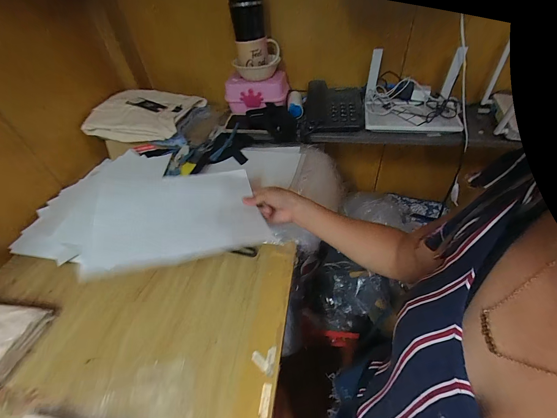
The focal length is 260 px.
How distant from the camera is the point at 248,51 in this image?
2.251 feet

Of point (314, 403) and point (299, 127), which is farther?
point (314, 403)

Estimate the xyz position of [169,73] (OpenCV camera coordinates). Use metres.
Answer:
(-0.382, -0.474, 0.919)

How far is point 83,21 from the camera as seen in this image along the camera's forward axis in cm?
75.7

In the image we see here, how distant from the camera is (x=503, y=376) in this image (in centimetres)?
16.3

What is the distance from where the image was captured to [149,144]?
2.387 feet

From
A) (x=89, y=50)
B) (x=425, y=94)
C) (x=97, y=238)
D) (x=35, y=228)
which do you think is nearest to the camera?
(x=97, y=238)

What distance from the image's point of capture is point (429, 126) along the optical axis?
0.65 metres

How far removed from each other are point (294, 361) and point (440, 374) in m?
1.01

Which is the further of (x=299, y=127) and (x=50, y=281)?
(x=299, y=127)

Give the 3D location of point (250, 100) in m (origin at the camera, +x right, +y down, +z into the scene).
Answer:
(-0.078, -0.307, 0.739)

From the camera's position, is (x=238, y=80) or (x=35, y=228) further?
(x=238, y=80)

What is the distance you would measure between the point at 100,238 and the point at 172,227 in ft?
0.32

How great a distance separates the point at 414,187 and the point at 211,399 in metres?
0.91

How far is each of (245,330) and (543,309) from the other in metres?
0.37

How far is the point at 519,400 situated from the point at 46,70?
126.5 centimetres

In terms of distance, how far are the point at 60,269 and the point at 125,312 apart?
0.672 ft

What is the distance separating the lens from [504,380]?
0.16 meters

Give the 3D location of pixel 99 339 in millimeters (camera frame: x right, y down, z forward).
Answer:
(-286, 209, 419)

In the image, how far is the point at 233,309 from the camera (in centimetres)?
44.8

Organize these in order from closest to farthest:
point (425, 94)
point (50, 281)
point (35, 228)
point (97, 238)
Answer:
point (97, 238) → point (50, 281) → point (35, 228) → point (425, 94)

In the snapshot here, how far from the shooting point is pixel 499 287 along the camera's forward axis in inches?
7.49

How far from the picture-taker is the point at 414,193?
38.43 inches
